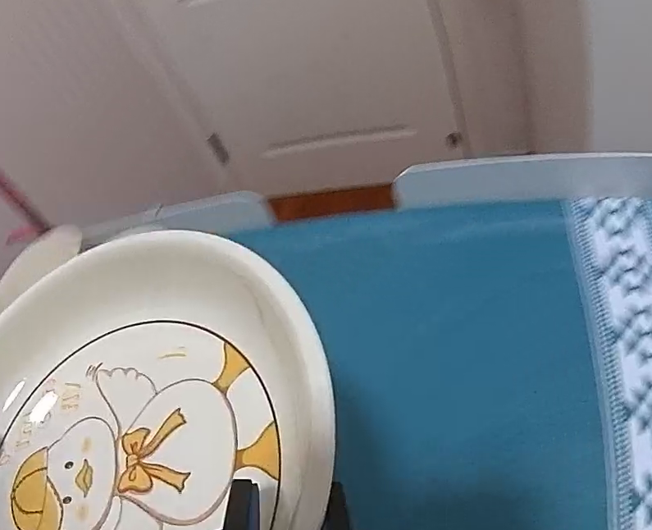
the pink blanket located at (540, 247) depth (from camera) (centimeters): not visible
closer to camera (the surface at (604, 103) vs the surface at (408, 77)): surface at (604, 103)
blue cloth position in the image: (511, 401)
